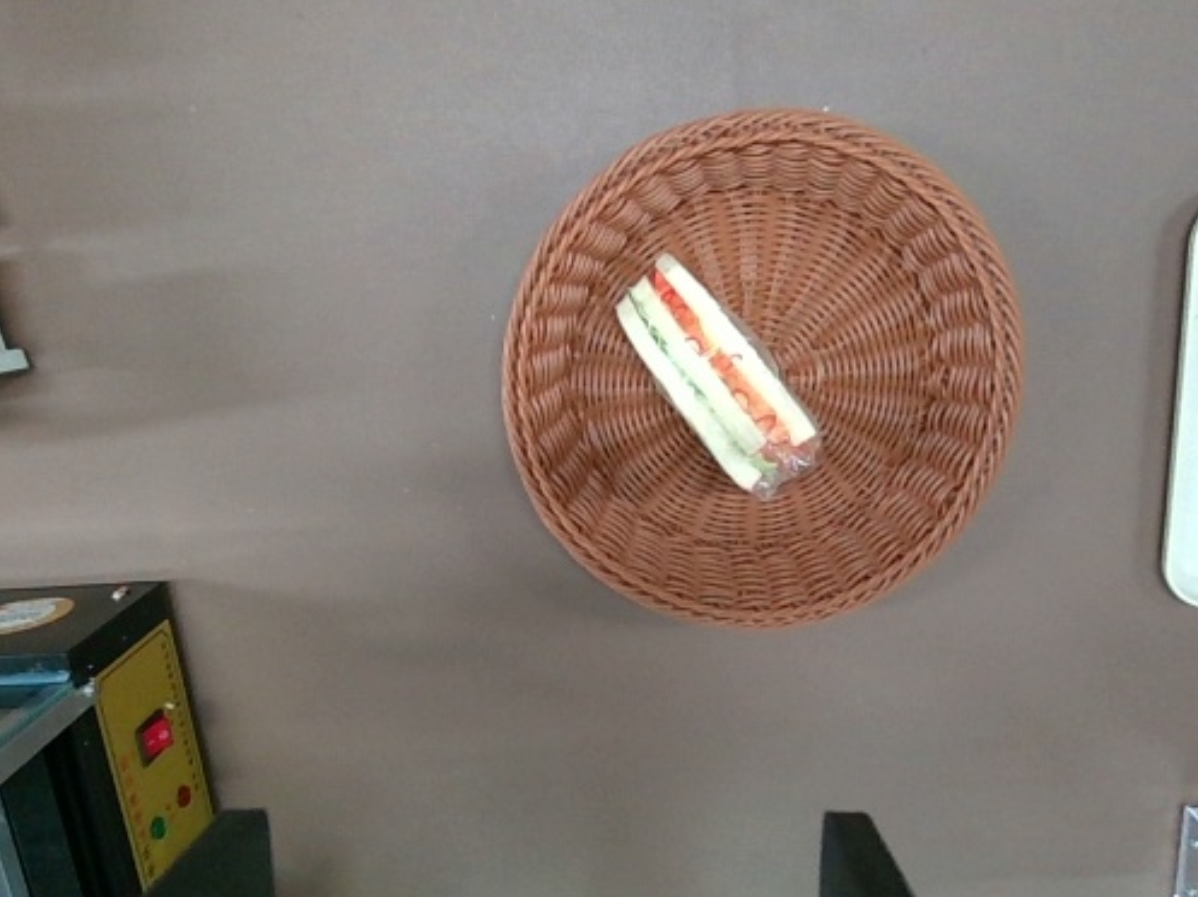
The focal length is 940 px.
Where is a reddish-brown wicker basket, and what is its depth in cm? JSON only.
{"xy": [813, 223], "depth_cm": 54.0}
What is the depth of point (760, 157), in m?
0.505
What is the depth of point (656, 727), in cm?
65.3
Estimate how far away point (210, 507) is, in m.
0.613
